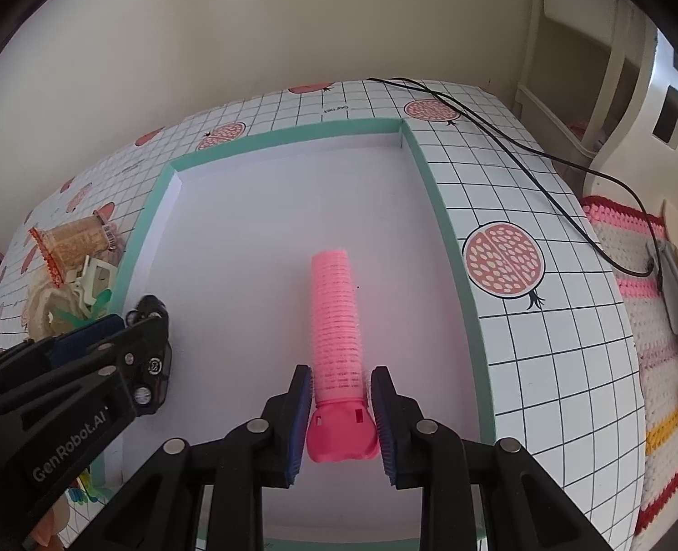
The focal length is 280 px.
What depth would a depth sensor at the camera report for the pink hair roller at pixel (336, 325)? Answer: 12.3 cm
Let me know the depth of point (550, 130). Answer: 27.4 cm
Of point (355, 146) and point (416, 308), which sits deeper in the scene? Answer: point (355, 146)
